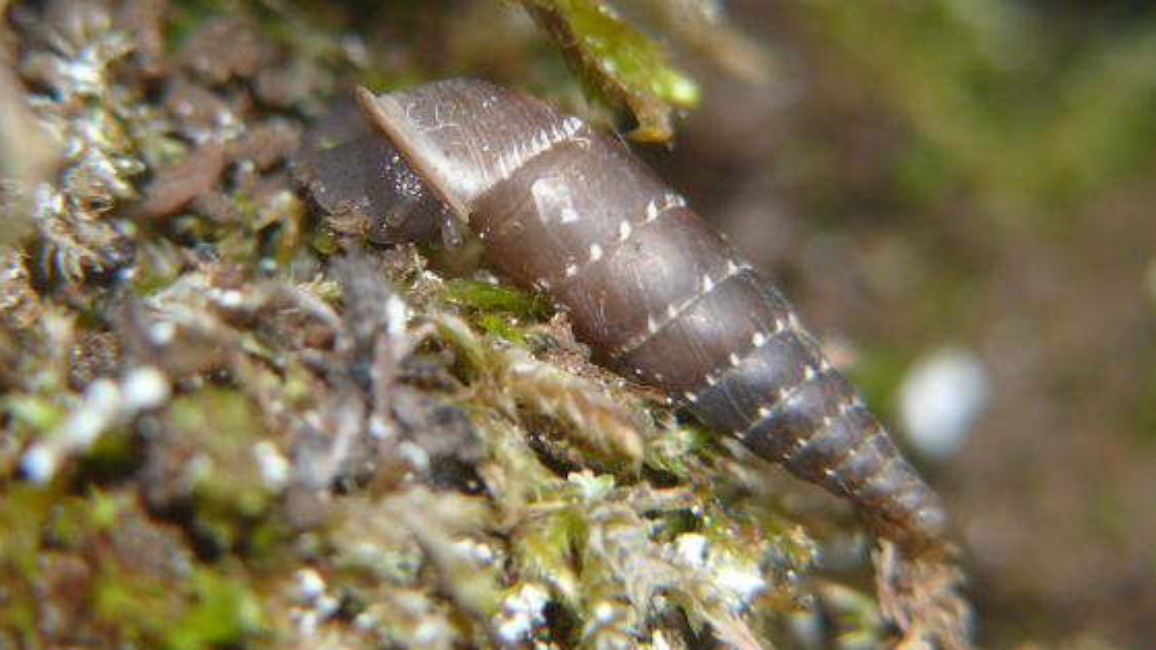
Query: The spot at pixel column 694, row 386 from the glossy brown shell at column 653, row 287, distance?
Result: 0.1 inches
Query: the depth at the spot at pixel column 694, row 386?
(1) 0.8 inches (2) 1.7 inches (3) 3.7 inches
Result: 1
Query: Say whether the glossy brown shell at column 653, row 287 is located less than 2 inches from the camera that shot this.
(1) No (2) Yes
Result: 2
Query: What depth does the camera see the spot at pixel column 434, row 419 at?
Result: 0.7 inches
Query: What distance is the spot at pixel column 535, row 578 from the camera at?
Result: 0.7 inches
